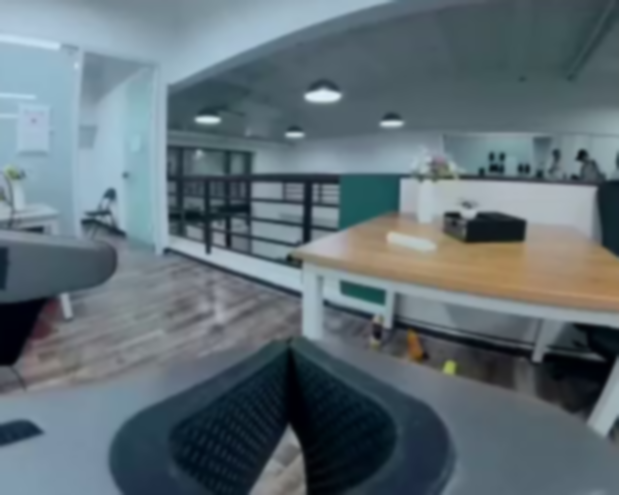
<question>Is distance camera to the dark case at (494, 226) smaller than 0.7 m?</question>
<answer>No</answer>
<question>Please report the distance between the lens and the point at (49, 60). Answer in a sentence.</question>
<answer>The point at (49, 60) sits about 1.71 m away.</answer>
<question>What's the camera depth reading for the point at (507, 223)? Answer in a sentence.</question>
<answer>The point at (507, 223) sits about 0.91 m away.</answer>
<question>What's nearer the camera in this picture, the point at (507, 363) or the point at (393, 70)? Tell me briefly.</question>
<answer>Closer: the point at (507, 363)</answer>
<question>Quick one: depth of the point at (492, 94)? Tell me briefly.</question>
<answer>About 4.36 m from the camera.</answer>
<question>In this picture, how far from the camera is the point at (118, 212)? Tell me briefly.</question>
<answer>Approximately 3.92 m.</answer>
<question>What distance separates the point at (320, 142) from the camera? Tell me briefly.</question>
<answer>Roughly 6.13 m from the viewpoint.</answer>
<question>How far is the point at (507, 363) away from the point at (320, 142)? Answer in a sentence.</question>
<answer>I get 5.70 m.</answer>
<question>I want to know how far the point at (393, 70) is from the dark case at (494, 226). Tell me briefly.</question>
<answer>Approximately 4.83 m.</answer>
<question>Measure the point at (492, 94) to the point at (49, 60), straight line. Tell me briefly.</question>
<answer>Roughly 6.70 m in a straight line.</answer>
